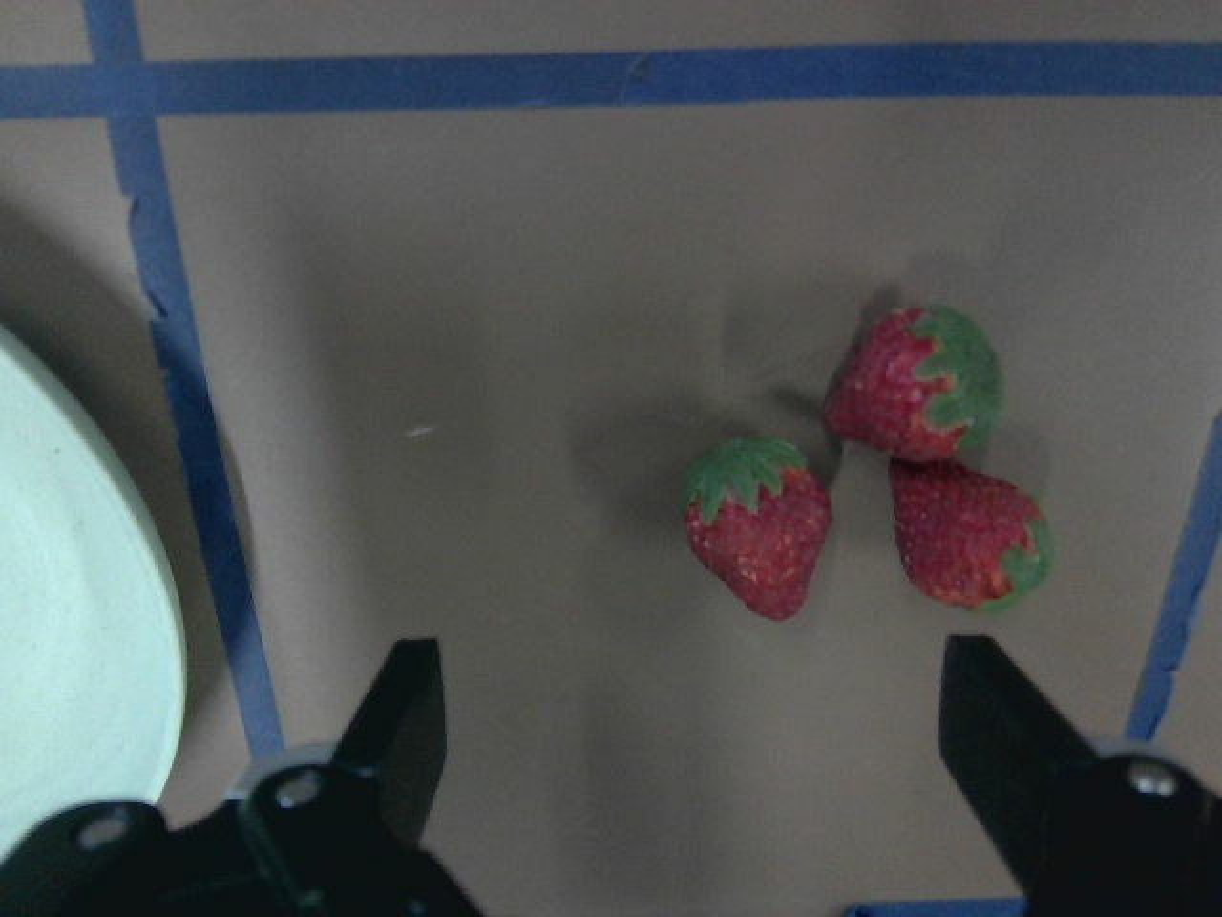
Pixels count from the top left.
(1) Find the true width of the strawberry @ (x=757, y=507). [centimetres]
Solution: 2.9 centimetres
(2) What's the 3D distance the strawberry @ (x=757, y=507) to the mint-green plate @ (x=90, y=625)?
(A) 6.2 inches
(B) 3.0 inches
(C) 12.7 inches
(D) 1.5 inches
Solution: (A) 6.2 inches
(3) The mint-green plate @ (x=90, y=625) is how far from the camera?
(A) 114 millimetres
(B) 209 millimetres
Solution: (B) 209 millimetres
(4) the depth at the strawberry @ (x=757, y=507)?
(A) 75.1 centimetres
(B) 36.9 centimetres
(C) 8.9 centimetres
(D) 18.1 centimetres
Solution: (D) 18.1 centimetres
